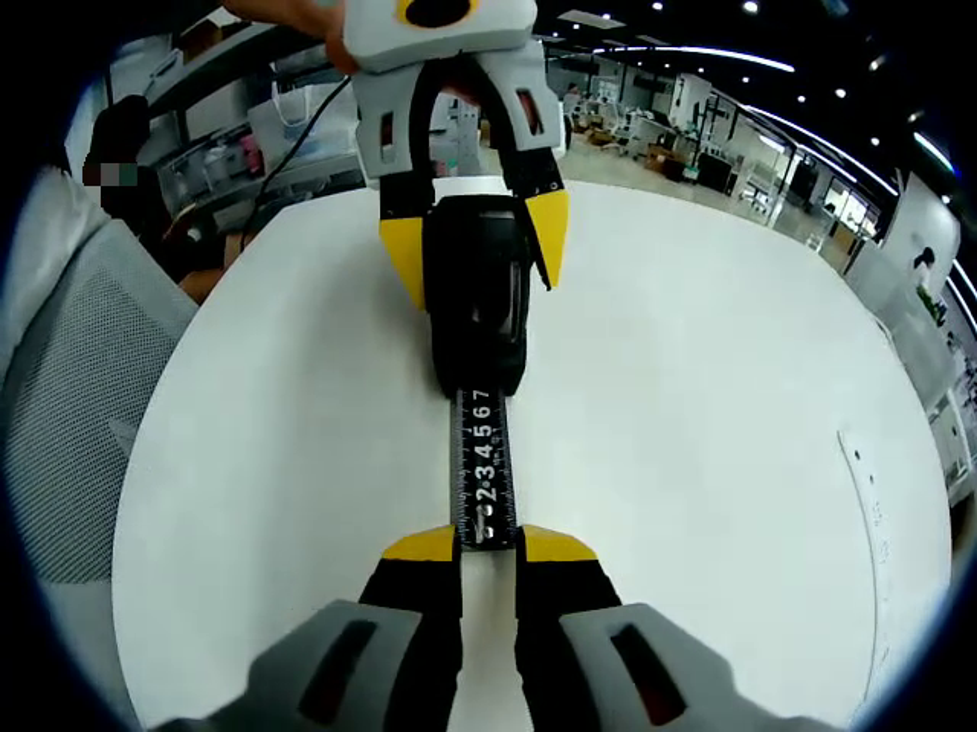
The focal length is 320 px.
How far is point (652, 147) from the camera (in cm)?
323.0
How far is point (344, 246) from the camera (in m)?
0.269
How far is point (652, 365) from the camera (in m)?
0.188
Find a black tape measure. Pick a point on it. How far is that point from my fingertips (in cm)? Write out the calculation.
Where the fingertips would meet: at (503, 525), depth: about 12.5 cm
Black tape measure: at (486, 525), depth: about 11.6 cm
Ahead = object depth - fingertip depth = 11.6 - 12.5 = -0.9 cm
Right of the fingertips: about -0.7 cm
Down from the fingertips: about -0.4 cm
Total distance = sqrt(ahead^2 + right^2 + down^2) = sqrt((-0.9)^2 + (-0.7)^2 + (-0.4)^2) = 1.2 cm
